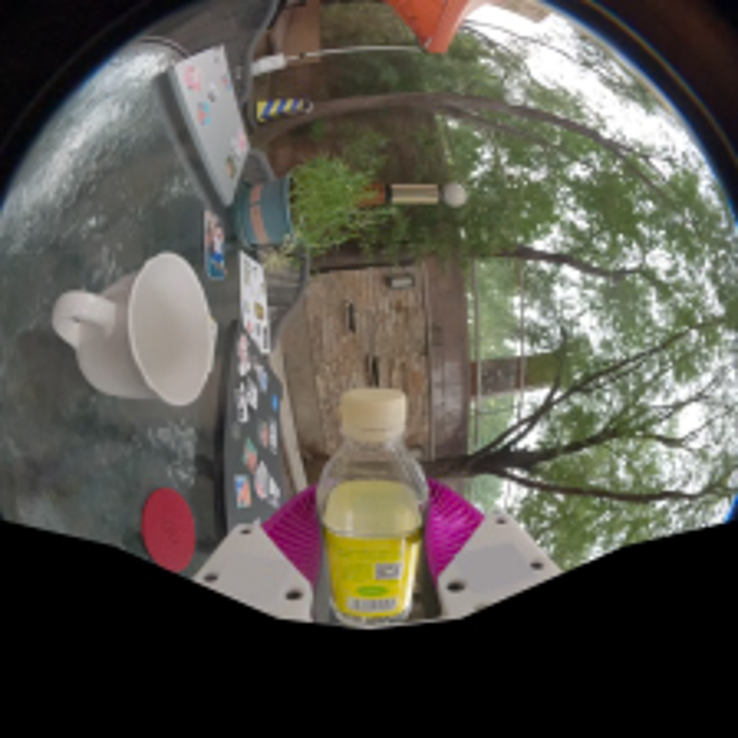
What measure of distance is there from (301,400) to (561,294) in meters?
3.796

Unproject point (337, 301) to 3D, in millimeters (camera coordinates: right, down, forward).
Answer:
(-378, -753, 3218)

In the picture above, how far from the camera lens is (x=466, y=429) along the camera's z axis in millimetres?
3810

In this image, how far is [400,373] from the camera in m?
3.489

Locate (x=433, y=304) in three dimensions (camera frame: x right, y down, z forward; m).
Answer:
(0.741, -0.744, 3.316)

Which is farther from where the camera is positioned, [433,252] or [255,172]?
[433,252]

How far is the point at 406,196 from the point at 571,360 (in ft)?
10.336

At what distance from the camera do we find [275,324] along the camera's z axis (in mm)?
894

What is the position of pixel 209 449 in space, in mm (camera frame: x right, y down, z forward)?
(-212, 108, 324)

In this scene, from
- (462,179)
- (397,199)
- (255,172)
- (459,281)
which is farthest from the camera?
(459,281)

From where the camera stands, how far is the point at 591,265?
2.777 meters

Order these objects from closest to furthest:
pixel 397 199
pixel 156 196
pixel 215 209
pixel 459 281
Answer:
pixel 156 196 → pixel 215 209 → pixel 397 199 → pixel 459 281

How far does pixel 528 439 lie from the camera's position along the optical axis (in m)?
3.615

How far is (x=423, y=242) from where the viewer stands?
2634mm

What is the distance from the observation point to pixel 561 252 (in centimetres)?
282.0

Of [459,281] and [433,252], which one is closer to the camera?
[433,252]

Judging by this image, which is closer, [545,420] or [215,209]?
[215,209]

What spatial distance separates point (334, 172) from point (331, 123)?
304.6cm

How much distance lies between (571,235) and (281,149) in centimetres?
368.6

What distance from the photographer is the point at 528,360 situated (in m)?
3.623

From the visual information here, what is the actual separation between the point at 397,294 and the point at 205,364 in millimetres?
3187

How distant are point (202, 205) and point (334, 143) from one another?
305.6 cm

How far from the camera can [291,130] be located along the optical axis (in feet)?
7.617
